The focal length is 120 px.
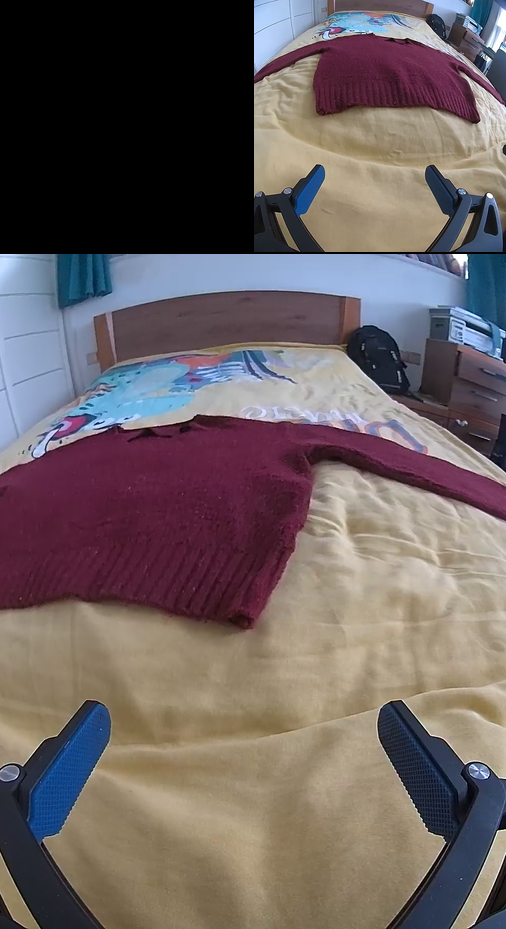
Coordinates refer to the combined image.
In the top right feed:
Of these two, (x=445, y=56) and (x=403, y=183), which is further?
(x=445, y=56)

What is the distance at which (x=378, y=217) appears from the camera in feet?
0.40

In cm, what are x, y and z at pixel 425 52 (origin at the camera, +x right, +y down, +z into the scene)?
(18.7, -30.1, 40.0)

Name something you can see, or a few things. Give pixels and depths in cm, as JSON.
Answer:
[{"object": "yellow bedspread", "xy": [365, 147], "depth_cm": 18.0}, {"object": "dark red knitted sweater", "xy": [385, 75], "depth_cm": 26.0}]

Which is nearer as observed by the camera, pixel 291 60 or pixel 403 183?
pixel 403 183

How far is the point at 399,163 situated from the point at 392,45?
16.89 inches

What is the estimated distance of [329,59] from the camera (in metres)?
0.27

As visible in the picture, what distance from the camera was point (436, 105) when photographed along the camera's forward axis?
0.24m

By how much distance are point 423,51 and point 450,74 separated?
174 mm

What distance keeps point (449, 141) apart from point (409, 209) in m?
0.15

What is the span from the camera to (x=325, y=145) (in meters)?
0.17

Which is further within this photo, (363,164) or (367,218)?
(363,164)

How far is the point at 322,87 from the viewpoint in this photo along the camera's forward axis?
0.721 feet

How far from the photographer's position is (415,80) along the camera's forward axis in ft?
0.87

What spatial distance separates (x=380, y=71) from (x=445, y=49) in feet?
2.27

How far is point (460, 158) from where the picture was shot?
0.621 feet

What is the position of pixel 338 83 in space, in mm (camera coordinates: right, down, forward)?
(-85, -90, 230)

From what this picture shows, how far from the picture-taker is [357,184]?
144 mm
